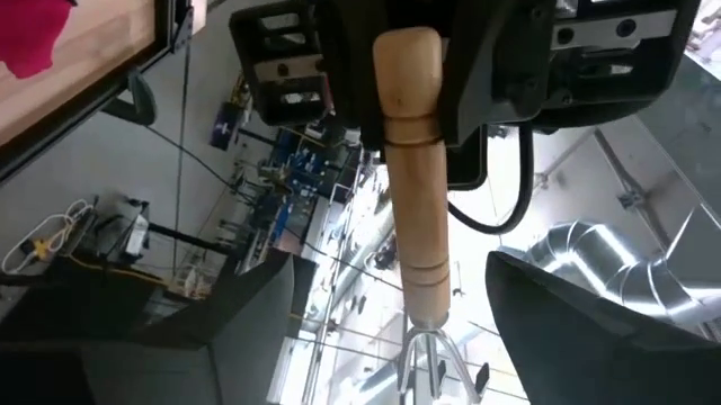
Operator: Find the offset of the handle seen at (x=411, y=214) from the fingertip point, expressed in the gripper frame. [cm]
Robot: right 0.5 cm / up 1.6 cm / forward 0.4 cm
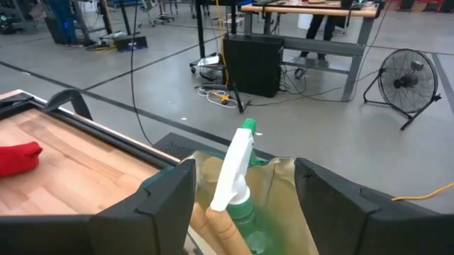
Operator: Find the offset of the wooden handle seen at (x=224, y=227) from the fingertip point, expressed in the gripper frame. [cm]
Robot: left 1.1 cm / down 7.6 cm / forward 4.2 cm
